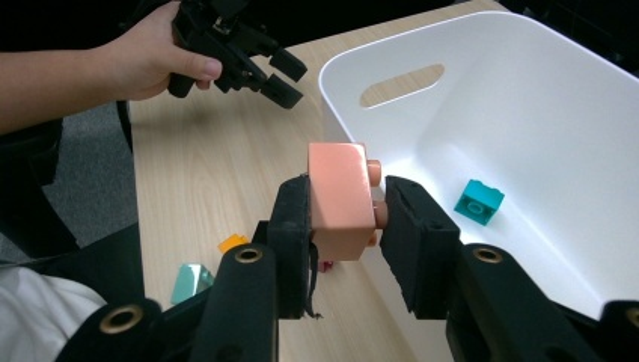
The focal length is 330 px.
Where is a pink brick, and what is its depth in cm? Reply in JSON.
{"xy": [341, 199], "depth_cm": 9.9}
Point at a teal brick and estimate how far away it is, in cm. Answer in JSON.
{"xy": [480, 201], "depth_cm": 28.4}
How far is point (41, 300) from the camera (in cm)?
30.9
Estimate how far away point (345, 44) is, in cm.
49.2
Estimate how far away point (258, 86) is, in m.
0.323
